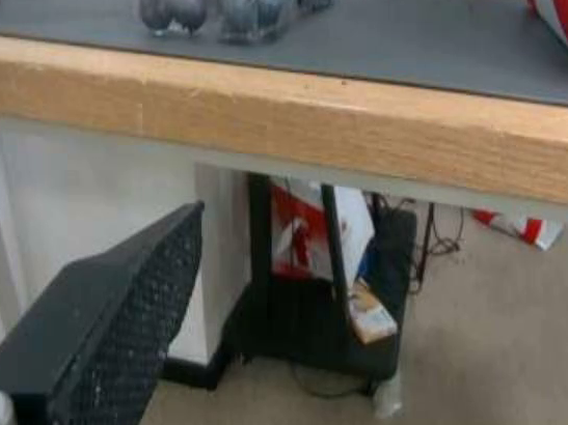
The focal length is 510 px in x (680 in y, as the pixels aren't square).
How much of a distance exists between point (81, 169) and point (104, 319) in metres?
1.16

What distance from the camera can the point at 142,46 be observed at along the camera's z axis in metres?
0.28

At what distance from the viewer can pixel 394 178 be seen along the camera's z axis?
0.21 metres

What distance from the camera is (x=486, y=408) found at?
3.792 ft

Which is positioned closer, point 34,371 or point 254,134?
point 34,371

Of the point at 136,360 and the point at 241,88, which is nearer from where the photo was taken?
the point at 136,360

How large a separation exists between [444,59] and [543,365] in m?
1.21

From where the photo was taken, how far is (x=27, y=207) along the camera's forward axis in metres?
1.25

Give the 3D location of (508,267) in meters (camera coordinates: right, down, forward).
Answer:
(0.749, 0.141, 1.597)

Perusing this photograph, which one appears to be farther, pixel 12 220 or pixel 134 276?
pixel 12 220

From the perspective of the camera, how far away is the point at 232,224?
1289 mm

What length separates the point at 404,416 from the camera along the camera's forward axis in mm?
1154

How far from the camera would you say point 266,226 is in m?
1.29

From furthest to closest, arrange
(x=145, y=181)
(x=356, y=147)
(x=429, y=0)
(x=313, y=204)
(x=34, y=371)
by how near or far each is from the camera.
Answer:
(x=313, y=204), (x=145, y=181), (x=429, y=0), (x=356, y=147), (x=34, y=371)

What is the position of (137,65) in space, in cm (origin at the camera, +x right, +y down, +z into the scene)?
(-6.9, -5.3, 25.7)

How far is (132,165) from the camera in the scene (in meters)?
1.13

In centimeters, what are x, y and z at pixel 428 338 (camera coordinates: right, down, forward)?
(39.8, 26.2, 135.3)

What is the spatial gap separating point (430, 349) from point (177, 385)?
64.3 centimetres

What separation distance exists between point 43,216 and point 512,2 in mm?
1090

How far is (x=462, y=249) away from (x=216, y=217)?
914 millimetres

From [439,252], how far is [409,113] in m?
1.56

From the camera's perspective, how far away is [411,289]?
1516 millimetres

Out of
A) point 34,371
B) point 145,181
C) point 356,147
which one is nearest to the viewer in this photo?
point 34,371
